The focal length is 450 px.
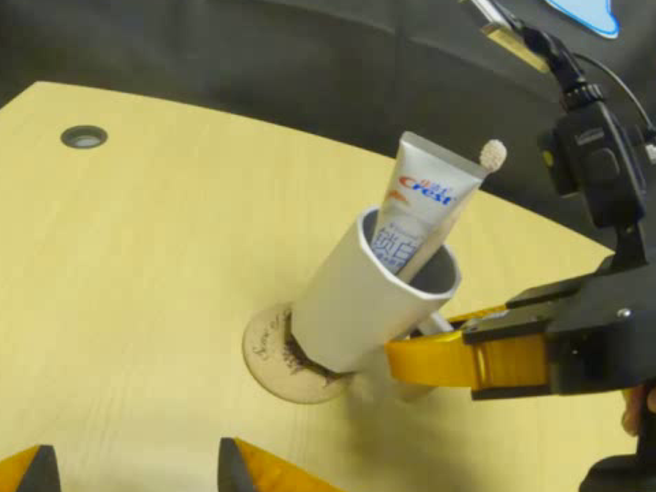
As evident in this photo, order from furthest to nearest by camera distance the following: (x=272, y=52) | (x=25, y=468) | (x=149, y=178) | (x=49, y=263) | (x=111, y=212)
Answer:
1. (x=272, y=52)
2. (x=149, y=178)
3. (x=111, y=212)
4. (x=49, y=263)
5. (x=25, y=468)

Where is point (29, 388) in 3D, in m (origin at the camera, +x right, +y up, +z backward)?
(-0.178, -0.105, -0.208)

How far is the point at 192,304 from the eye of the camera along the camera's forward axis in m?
0.32

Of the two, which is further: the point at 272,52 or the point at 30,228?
the point at 272,52

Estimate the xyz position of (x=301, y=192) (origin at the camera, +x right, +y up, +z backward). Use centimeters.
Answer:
(-2.9, 6.9, -49.8)

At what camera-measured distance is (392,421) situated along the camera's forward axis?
30.8 cm

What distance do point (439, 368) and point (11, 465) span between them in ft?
0.69

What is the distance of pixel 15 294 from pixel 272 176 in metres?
0.33

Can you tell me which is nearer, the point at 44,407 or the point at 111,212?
the point at 44,407

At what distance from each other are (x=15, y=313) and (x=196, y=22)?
61.5cm

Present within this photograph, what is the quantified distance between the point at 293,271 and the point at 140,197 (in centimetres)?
16.9

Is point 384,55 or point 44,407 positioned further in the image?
point 384,55

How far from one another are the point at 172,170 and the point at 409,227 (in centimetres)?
30.1

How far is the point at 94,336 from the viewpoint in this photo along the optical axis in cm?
25.8

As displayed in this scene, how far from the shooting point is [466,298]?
0.47m

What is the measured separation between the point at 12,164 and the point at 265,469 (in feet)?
1.40

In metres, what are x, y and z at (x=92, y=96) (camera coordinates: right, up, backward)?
(-0.322, 0.258, -0.530)

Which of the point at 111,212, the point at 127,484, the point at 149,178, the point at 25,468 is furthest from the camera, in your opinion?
the point at 149,178

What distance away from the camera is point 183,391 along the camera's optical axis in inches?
10.16

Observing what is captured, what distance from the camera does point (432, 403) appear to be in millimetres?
336

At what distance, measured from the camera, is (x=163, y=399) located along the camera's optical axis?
247 millimetres

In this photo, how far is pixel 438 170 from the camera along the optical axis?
226 mm

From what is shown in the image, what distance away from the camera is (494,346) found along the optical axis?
0.21 meters
